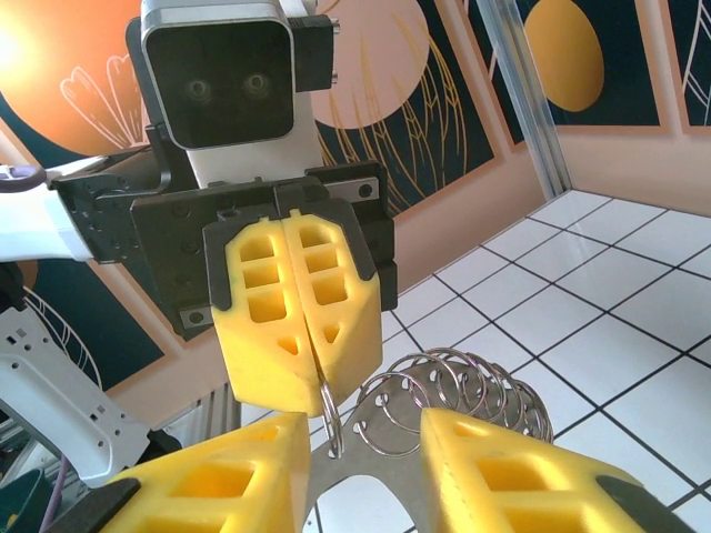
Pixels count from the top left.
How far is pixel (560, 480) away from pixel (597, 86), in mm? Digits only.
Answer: 736
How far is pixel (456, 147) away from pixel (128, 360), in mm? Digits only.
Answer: 695
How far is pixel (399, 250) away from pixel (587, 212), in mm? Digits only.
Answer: 321
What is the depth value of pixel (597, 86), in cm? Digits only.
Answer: 64.5
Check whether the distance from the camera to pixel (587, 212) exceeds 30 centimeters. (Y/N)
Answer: Y
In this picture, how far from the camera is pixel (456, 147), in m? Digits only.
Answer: 0.791
